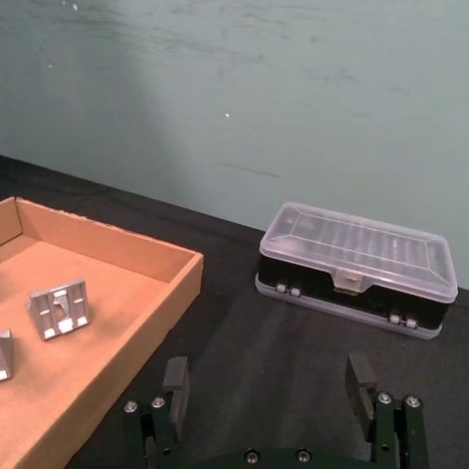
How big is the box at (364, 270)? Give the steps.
Actual span ≈ 15.2 cm
Opposite edges: (261, 244), (456, 293)
Span in pixels = √((456 - 261)² + (293 - 244)²) = 201 px
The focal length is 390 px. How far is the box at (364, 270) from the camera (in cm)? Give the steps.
Distance = focal length · actual span / span in pixels = 390 · 15.2 / 201 = 29.5 cm
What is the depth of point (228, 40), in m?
0.629
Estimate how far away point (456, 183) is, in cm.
58.7
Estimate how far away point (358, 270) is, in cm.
30.6
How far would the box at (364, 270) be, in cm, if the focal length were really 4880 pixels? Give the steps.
Distance = focal length · actual span / span in pixels = 4880 · 15.2 / 201 = 369.0 cm
